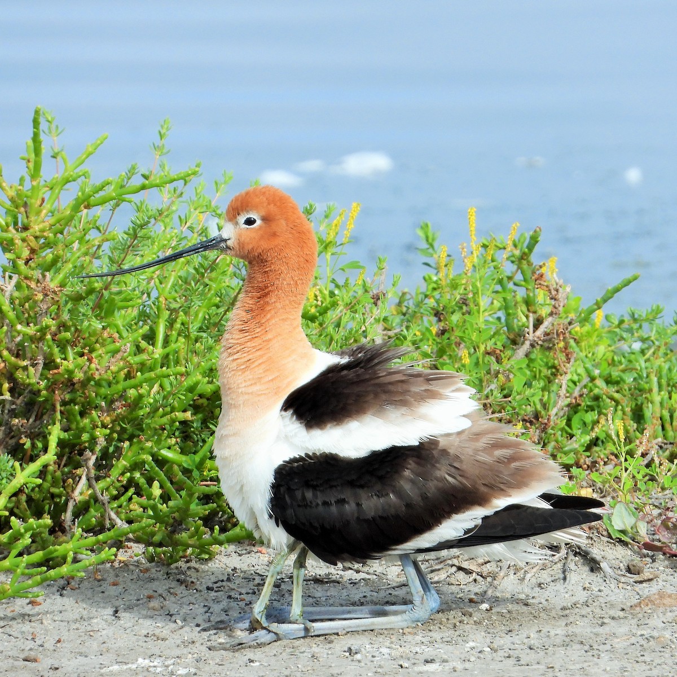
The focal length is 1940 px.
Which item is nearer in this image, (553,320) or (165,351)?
(165,351)

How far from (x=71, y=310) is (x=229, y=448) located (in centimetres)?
132

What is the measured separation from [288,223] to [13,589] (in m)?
2.22

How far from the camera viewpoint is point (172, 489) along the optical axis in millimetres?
9172

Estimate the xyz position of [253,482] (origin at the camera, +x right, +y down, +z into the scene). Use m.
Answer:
(-0.36, 0.60, 8.11)

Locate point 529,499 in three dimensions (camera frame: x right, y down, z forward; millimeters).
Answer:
(801, 675, 8117)

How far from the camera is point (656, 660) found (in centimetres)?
753

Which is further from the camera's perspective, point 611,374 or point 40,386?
point 611,374

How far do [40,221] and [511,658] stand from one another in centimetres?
292

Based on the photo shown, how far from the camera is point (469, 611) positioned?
8.83 metres

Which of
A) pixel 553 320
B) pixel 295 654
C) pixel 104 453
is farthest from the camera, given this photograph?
pixel 553 320

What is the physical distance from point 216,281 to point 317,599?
1769mm

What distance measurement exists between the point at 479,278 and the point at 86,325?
3.18 metres

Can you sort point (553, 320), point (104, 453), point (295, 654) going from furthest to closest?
point (553, 320) → point (104, 453) → point (295, 654)

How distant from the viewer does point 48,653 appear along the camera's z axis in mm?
7930

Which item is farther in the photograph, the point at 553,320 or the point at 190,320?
the point at 553,320

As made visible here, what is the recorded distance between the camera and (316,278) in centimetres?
1130

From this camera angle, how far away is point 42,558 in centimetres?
827

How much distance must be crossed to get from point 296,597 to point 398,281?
3.26 m

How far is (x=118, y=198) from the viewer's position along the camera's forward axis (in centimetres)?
867

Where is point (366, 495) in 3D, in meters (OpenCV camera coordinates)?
(0.11, 0.64, 7.96)

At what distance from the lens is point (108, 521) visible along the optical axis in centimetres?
945

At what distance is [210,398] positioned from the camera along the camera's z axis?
10.1m
